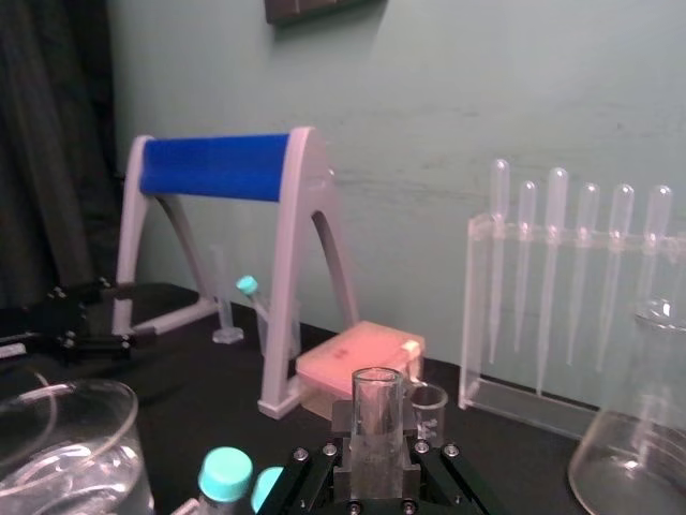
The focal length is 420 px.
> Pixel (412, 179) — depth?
Depth: 0.756 m.
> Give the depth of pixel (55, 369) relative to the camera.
About 0.526 m.
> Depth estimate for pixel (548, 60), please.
About 0.585 m from the camera.
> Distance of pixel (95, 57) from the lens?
Around 1.036 m.
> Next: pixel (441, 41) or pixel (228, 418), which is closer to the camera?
It looks like pixel (228, 418) is nearer.
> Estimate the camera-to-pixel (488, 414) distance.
0.409 m, roughly.
